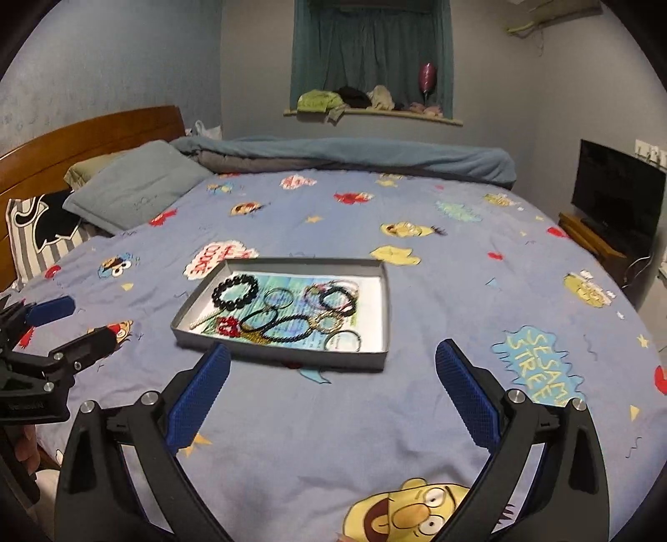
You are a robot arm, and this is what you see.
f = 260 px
Report the depth value at the spot at (406,297).
15.1 in

Report the depth value at the spot at (375,152).
43.4 in

Report the depth value at the spot at (221,158).
46.0 in

Report the depth value at the spot at (353,70).
83.2 in

Report the depth value at the spot at (229,116).
80.4 in

Report the depth value at the spot at (437,299).
14.7 in

What distance is the spot at (542,340) from the camera at?
10.6 in

Now find how far the spot at (406,297) is from the spot at (375,152).
37.3 in

